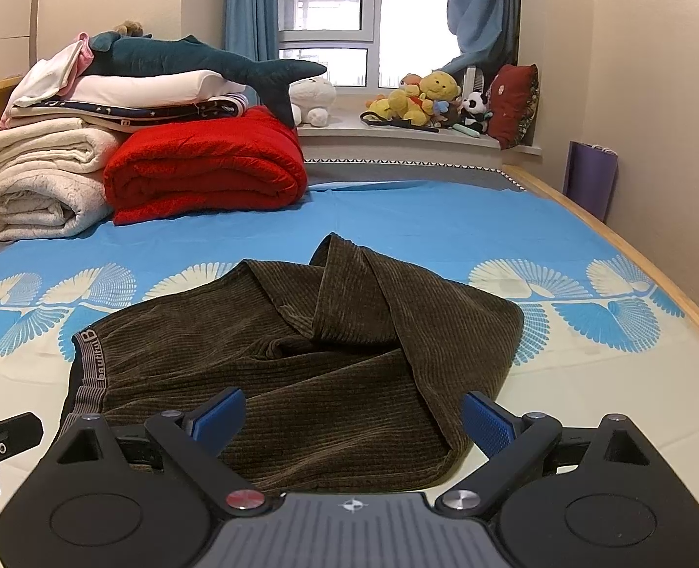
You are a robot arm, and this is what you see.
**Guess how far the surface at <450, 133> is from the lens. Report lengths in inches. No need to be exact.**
about 56 inches

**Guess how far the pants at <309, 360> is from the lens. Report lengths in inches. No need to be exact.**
about 17 inches

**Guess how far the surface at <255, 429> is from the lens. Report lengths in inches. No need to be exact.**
about 13 inches

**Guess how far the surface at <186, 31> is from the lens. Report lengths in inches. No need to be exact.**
about 44 inches

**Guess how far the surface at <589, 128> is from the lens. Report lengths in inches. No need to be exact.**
about 48 inches

